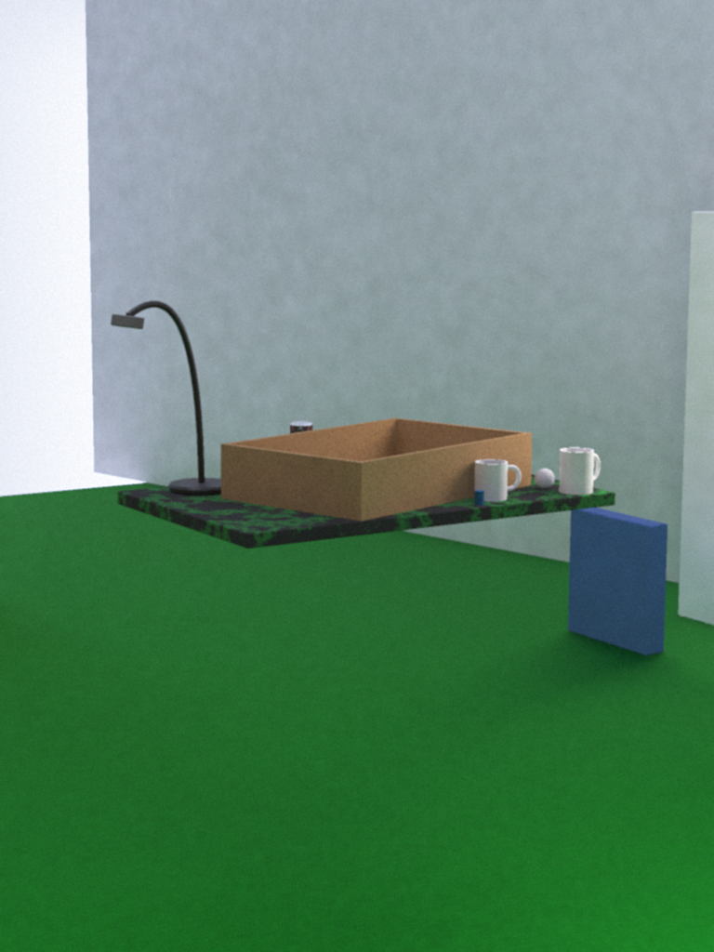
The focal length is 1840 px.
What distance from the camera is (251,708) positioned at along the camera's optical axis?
5.088m

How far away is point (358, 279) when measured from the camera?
770.7 cm

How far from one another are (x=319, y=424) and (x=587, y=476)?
396.7cm

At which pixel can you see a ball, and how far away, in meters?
[544, 478], 4.123 meters

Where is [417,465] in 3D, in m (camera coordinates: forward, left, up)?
(3.867, -0.128, 0.023)

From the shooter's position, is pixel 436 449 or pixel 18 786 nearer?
pixel 436 449

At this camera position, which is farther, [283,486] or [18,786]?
[18,786]

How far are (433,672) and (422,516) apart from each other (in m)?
1.725

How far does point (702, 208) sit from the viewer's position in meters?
6.467

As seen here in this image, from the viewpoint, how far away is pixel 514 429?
7.190 metres

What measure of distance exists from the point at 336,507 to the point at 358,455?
0.548 meters

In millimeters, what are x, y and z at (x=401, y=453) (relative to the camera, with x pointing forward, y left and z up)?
(4416, -106, 55)

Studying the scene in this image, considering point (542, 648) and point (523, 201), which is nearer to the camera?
point (542, 648)

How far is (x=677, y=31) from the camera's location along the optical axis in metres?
6.460

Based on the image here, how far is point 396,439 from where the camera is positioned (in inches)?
174.02

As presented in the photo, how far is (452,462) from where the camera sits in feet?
12.984

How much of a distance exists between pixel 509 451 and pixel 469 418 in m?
3.243

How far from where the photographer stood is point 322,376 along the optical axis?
7.927 m
